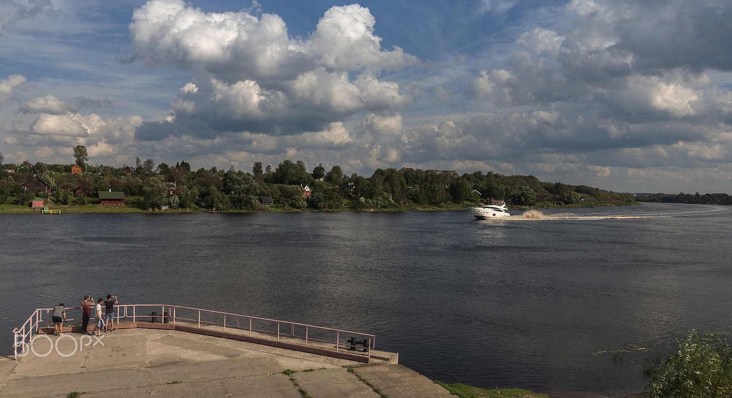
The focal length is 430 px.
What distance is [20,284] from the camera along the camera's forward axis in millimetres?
44773

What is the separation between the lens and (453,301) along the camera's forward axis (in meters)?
41.0

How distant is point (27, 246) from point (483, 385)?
252 feet

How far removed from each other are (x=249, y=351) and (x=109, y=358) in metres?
6.13

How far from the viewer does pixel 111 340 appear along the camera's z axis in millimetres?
22232

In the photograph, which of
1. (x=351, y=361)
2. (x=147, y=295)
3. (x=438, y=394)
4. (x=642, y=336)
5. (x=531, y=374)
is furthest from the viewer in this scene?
(x=147, y=295)

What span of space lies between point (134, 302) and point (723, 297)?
2267 inches

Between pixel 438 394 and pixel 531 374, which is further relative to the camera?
pixel 531 374

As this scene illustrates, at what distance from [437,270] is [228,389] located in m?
43.1

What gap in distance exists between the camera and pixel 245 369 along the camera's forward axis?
62.7 feet

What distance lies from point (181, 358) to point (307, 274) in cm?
3226

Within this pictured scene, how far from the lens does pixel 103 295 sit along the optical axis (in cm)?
4096

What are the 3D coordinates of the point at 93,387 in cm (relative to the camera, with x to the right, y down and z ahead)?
(-1055, 730, 1694)

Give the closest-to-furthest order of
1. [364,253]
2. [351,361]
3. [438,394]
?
[438,394] < [351,361] < [364,253]

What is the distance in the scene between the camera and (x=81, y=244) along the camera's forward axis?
244 feet

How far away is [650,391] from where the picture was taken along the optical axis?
1960 centimetres

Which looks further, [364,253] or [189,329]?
[364,253]

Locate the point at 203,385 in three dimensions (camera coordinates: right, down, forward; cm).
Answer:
(-644, 744, 1732)

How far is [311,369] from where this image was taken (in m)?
19.5

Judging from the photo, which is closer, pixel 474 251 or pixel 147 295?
pixel 147 295

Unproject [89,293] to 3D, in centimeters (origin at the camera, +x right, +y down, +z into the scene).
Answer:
(-2612, 901, 4133)

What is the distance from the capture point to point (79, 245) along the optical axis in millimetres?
73692

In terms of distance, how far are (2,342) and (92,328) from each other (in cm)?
909
